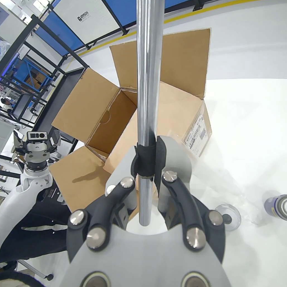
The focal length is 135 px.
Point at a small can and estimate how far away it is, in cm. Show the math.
Location: (284, 205)
Endpoints: (284, 194), (284, 220)
Span in pixels = 220 - 194 = 26 px
Actual span: about 4.1 cm
Distance = focal length * actual span / span in pixels = 135 * 4.1 / 26 = 21.3 cm
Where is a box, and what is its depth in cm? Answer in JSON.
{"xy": [104, 125], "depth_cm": 47.6}
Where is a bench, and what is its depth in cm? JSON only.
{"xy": [269, 132], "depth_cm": 33.5}
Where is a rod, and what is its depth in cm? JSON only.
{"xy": [148, 63], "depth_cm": 8.2}
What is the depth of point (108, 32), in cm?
251.3
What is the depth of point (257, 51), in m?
1.096
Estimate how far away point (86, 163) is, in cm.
38.6
